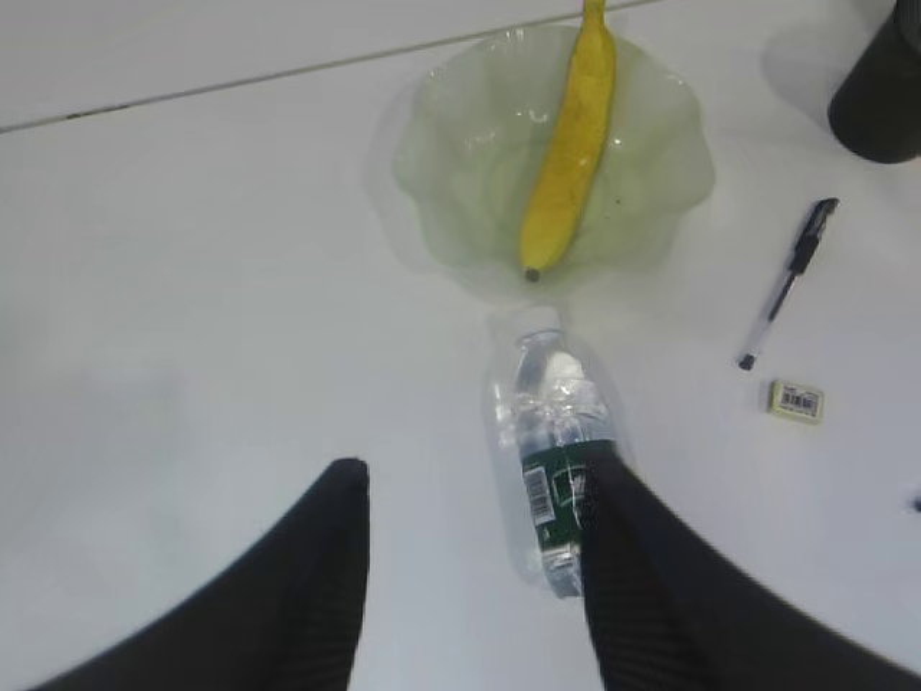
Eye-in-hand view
What lateral correction lines the TCP up with the banana at (x=566, y=144)?
right 7.0 cm
Give the horizontal offset in the image from the fingertips to the plate at (x=432, y=159).
left 2.7 cm
How deep is the banana at (x=566, y=144) relative to the fingertips, in the gripper's pointing direction?
about 42.3 cm
